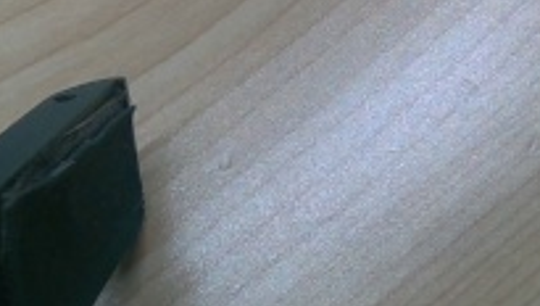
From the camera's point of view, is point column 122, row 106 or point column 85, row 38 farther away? Point column 85, row 38.
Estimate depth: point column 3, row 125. 11.3 cm.
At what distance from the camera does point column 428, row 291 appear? 9.6 cm.
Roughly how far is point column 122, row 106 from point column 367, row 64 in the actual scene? 4.8 cm.
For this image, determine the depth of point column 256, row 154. 10.7 cm.
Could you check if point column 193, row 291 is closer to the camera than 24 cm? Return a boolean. True
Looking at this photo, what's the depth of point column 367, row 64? 11.2 cm.
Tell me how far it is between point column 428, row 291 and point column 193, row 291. 4.0 cm.
